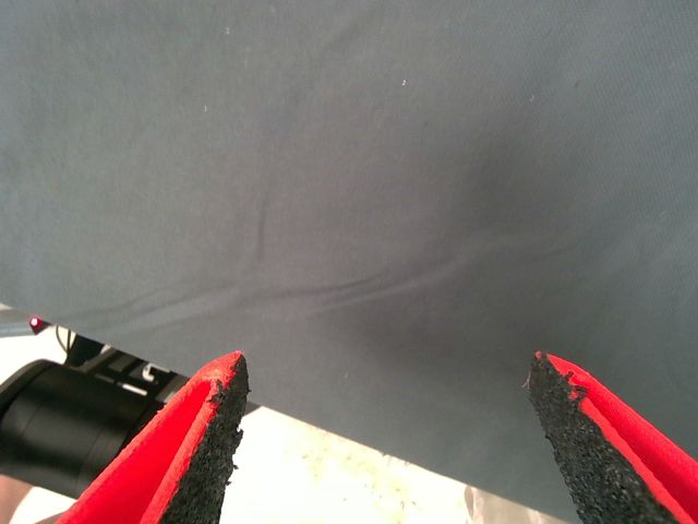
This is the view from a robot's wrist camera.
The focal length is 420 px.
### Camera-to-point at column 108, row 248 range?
around 7.4in

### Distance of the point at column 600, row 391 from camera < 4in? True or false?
true

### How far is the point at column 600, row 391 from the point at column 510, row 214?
around 3.8in

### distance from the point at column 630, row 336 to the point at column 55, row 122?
around 10.1in

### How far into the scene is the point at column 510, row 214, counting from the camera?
around 6.5in

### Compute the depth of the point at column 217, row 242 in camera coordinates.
around 7.2in

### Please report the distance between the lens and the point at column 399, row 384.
around 8.0in

